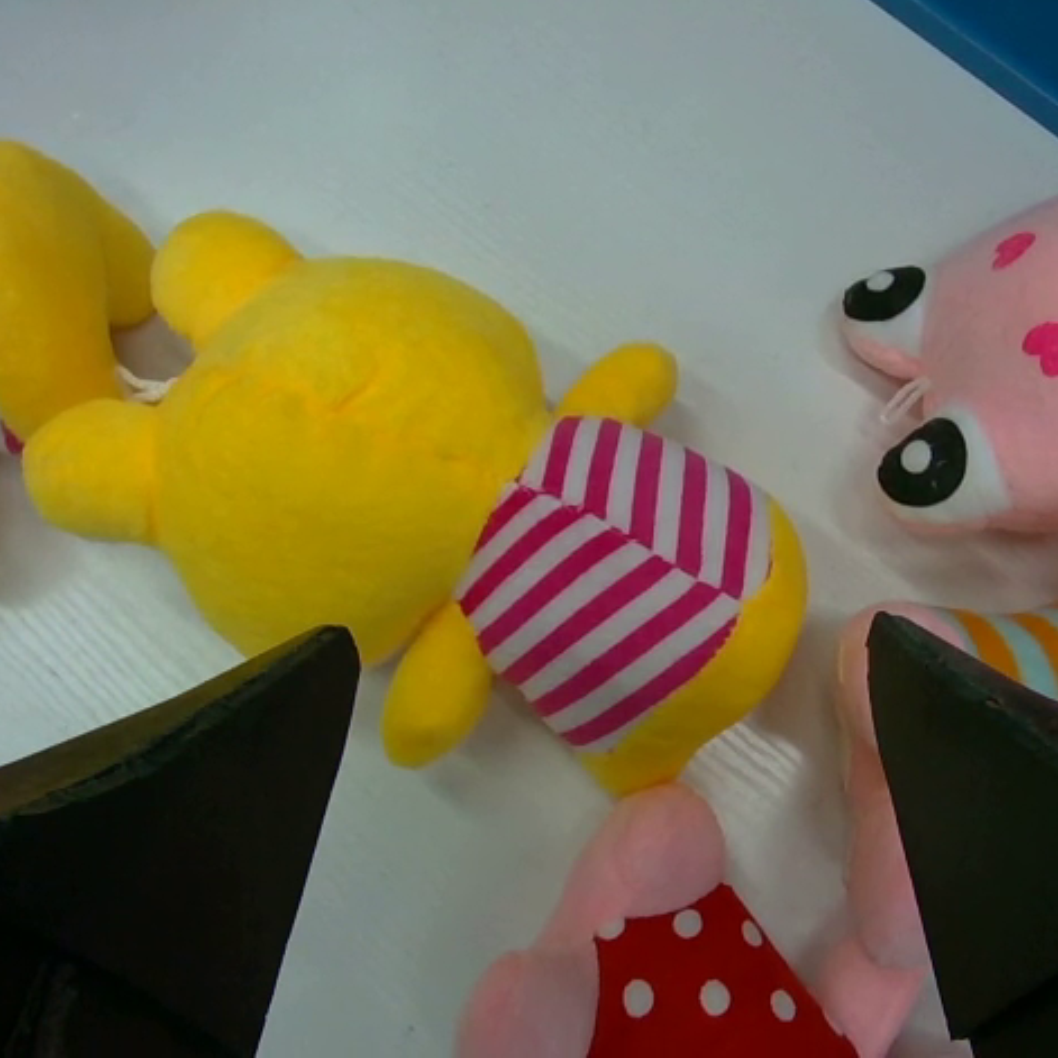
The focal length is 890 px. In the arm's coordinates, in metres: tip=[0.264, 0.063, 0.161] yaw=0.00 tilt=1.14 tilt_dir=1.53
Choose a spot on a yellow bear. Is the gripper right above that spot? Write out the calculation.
Yellow bear: at (344, 463)
Spot straight below the gripper: (598, 680)
Error right in the image ≈ -0.061 m
Error up in the image ≈ 0.050 m
Image right, in the arm's axes = (cos(yaw), sin(yaw)) = (cos(0.00), sin(0.00)) = (1.000, 0.000)
Image up, in the arm's axes = (-sin(yaw), cos(yaw)) = (0.000, 1.000)
Move = error right · image right + error up · image up = -0.061 · (1.000, 0.000) + 0.050 · (0.000, 1.000) = (-0.061, 0.050) m
Goal = tip + move = (0.264, 0.063) + (-0.061, 0.050) = (0.203, 0.113) m
Distance to move = √((-0.061)² + 0.050²) = 0.079 m
Lined up (within 0.02 m)? 0.079 ≥ 0.02, so no
